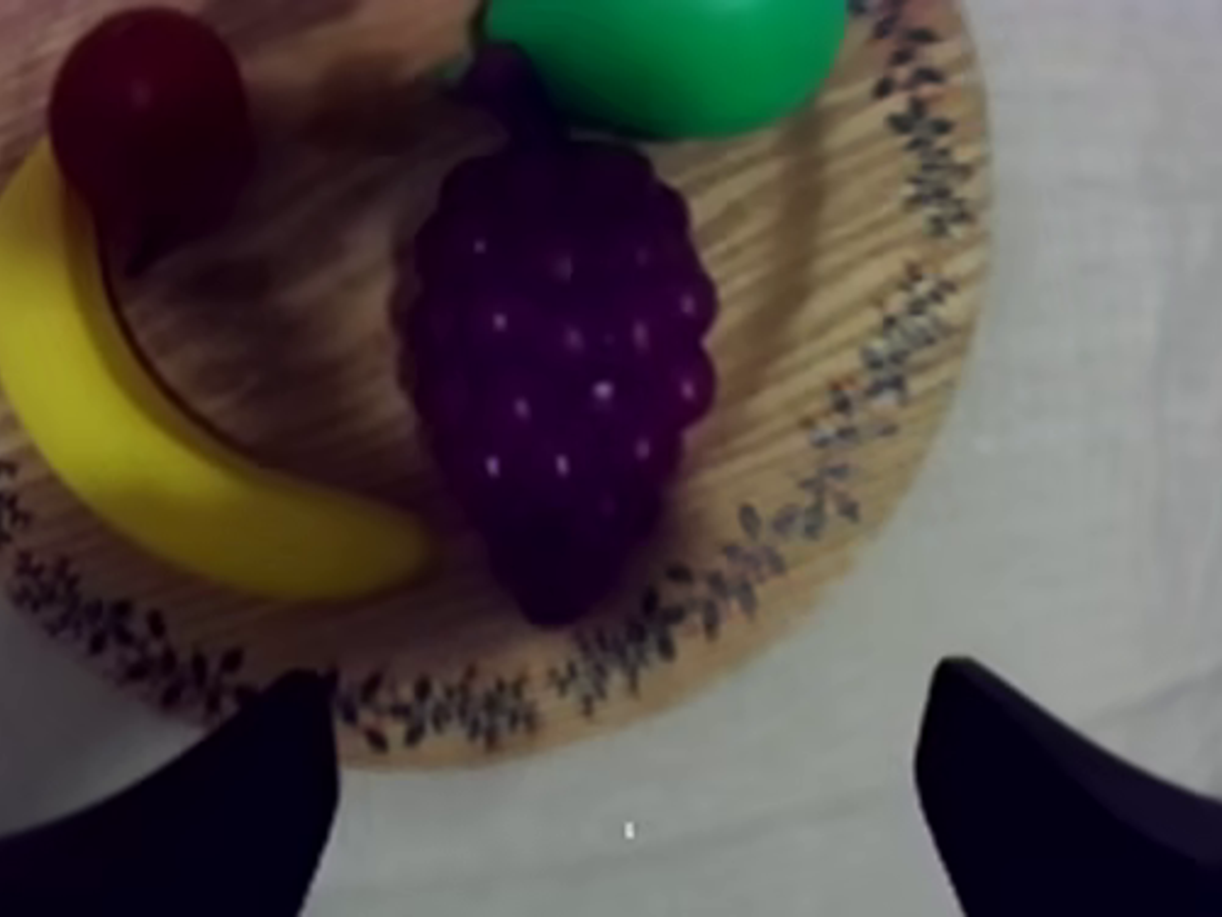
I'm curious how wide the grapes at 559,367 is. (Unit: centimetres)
Around 7.2 centimetres across.

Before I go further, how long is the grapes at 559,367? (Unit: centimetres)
It's about 10.5 centimetres long.

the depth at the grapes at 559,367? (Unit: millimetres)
Depth: 203 millimetres.

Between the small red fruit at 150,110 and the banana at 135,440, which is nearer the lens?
The small red fruit, by the look of it.

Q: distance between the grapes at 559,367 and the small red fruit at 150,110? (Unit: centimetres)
Around 11.1 centimetres.

